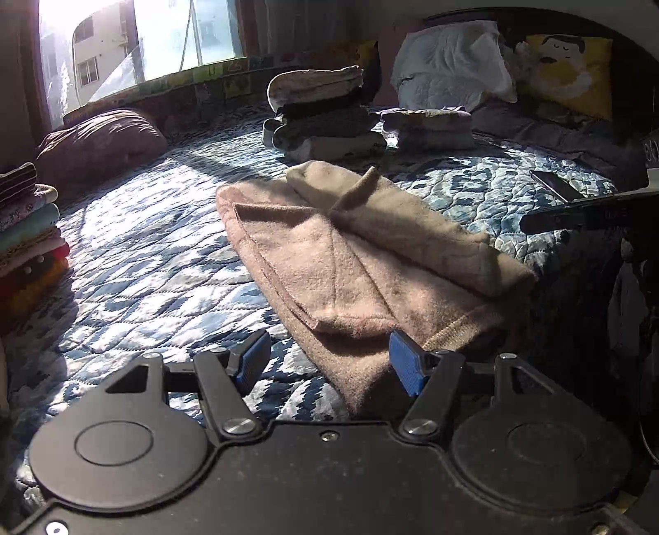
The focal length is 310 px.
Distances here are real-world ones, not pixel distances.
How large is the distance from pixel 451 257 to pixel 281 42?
1908 mm

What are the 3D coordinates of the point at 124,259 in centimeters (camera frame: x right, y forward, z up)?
(-30.8, 38.4, 1.0)

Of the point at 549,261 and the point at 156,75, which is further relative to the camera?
the point at 156,75

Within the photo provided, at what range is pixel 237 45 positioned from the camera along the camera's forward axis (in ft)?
4.944

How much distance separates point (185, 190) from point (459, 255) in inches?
22.27

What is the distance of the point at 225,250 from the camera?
36.4 centimetres

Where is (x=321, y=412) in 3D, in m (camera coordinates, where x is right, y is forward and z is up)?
(-0.007, 0.196, -0.101)

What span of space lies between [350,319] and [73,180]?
132.9 centimetres

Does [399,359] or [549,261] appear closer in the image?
[399,359]

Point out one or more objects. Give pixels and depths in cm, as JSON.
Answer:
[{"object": "phone", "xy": [553, 185], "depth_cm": 44.5}, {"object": "blue quilted bedspread", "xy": [144, 255], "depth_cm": 38.0}]

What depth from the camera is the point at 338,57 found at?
5.718 ft

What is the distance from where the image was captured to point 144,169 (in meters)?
0.968

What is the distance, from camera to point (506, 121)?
2.476 feet

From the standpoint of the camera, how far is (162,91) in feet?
4.434

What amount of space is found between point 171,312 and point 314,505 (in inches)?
11.19

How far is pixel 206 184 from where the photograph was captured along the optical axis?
1.987ft

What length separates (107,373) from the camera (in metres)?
0.210

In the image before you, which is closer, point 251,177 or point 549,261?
point 549,261
